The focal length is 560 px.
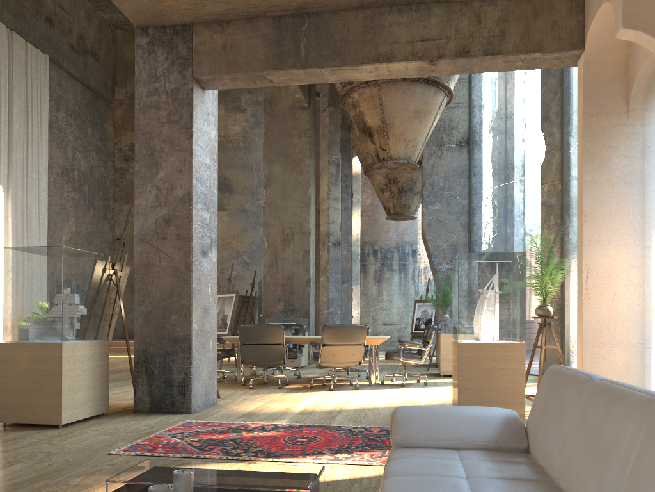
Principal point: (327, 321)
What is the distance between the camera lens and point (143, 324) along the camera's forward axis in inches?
221

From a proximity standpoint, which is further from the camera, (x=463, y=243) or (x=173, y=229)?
(x=463, y=243)

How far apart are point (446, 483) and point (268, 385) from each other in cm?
639

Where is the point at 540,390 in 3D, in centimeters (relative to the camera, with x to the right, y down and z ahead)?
(89, 29, 235)

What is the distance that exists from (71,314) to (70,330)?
119 cm

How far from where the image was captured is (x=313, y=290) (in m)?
12.8

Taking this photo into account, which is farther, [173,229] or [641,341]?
[173,229]

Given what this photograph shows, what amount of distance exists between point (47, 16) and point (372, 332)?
1369cm

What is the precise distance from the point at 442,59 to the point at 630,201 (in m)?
2.11

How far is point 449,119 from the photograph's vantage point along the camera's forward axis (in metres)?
11.5

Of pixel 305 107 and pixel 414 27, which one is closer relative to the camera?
pixel 414 27

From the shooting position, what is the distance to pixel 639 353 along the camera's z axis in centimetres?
496

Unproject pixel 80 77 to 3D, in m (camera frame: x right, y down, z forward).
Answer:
(-8.03, -7.96, 18.30)

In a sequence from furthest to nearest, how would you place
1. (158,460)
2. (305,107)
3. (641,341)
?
(305,107), (641,341), (158,460)

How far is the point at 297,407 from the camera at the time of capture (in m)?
6.03

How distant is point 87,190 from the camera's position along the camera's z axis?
61.4 feet

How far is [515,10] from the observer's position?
5.07m

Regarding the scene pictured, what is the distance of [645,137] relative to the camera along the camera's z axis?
81.7 feet

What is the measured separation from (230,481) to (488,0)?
4.91 meters

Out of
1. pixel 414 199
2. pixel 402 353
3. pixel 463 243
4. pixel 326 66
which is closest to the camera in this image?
pixel 326 66

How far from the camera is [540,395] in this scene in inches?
90.8

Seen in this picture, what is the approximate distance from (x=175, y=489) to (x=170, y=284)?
3956 mm

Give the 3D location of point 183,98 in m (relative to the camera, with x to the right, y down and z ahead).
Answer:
(-1.43, -2.21, 5.56)
